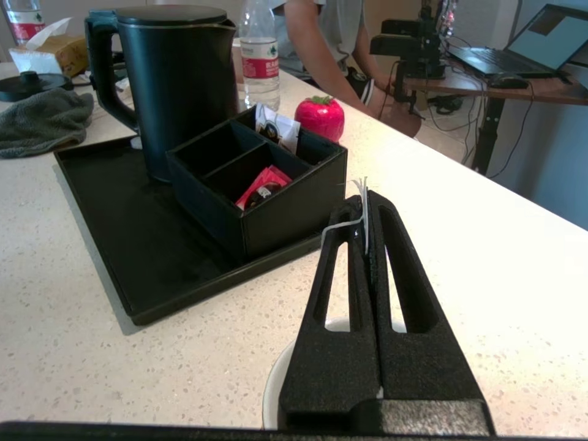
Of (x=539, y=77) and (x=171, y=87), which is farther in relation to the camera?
(x=539, y=77)

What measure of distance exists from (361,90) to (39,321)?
131.3 centimetres

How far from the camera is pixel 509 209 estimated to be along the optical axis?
44.5 centimetres

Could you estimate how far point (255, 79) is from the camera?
2.307ft

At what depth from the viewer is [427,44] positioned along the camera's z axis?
1.124 meters

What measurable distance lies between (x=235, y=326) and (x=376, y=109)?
1.234 m

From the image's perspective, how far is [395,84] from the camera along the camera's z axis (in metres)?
1.280

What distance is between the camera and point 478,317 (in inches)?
12.19

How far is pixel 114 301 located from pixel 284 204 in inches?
6.61

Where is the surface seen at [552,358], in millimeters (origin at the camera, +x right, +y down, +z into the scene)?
(191, 102, 274)

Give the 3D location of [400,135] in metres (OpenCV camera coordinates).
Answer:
(0.174, -0.139, 0.632)

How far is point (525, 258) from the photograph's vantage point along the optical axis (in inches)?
14.50

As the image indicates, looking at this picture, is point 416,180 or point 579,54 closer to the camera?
point 416,180

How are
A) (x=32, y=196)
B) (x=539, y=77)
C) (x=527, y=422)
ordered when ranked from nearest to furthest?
(x=527, y=422) < (x=32, y=196) < (x=539, y=77)

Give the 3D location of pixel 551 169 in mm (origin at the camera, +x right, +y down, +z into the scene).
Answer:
(1008, -201, 1455)

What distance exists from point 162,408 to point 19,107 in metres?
0.578

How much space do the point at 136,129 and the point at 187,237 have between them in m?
0.227

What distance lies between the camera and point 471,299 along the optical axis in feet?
1.072

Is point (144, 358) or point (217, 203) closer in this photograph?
point (144, 358)

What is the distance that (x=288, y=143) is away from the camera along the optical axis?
42.8cm

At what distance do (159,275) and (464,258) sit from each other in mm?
287

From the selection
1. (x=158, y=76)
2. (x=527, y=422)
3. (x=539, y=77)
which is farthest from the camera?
(x=539, y=77)

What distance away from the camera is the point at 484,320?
0.307 m
